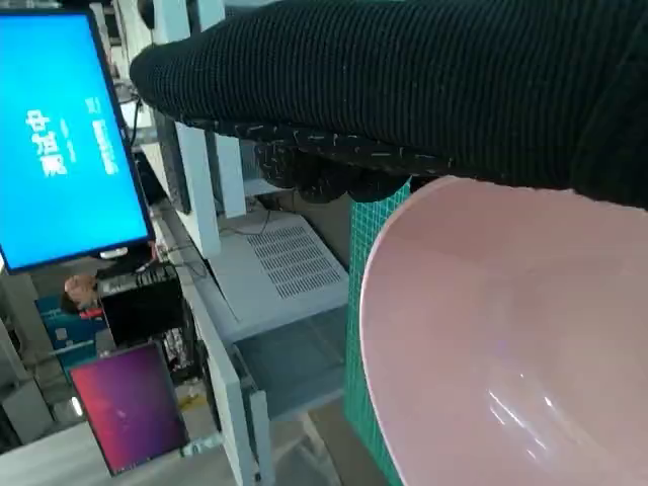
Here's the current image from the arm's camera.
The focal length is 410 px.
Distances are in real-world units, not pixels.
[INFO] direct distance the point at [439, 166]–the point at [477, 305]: 0.135 m
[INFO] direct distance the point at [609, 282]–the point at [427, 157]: 0.125 m
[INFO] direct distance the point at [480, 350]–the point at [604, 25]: 0.170 m
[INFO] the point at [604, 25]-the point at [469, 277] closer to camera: the point at [604, 25]
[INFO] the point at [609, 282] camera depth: 0.146 m
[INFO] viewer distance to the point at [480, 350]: 0.189 m
